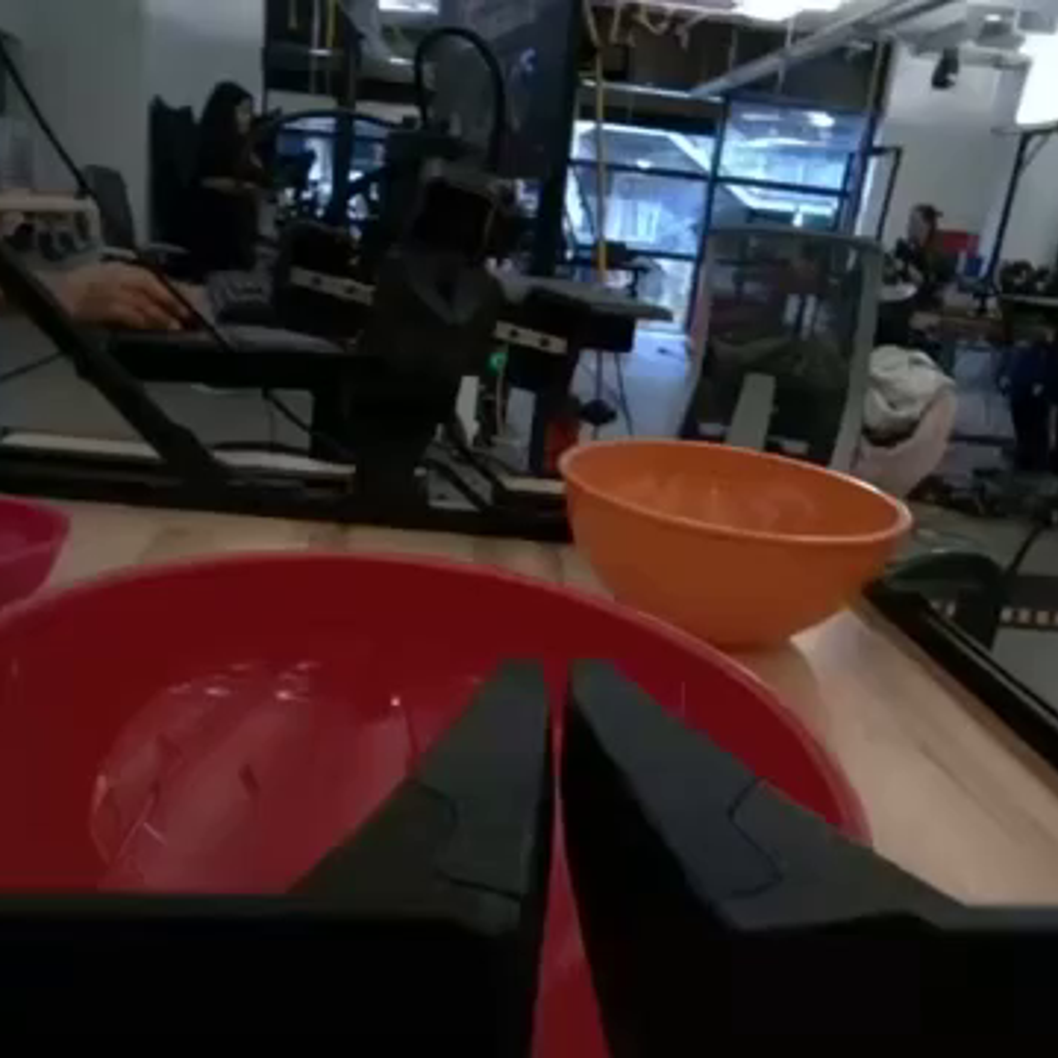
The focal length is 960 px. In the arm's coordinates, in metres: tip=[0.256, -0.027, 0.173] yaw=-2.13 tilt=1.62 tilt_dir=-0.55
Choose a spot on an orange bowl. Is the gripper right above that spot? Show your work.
Orange bowl: at (733, 539)
Going straight down, the gripper lands: below the image
Error right in the image: about 0.150 m
Error up in the image: about 0.394 m
Image right, in the arm's axes = (cos(yaw), sin(yaw)) = (cos(-2.13), sin(-2.13)) = (-0.531, -0.848)
Image up, in the arm's axes = (-sin(yaw), cos(yaw)) = (0.848, -0.531)
Move = error right * image right + error up * image up = 0.150 * (-0.531, -0.848) + 0.394 * (0.848, -0.531) = (0.254, -0.336) m
New position = tip + move = (0.256, -0.027) + (0.254, -0.336) = (0.510, -0.363) m
Distance to move = sqrt(0.254^2 + (-0.336)^2) = 0.421 m
Lined up (within 0.02 m)? 0.421 >= 0.02, so no
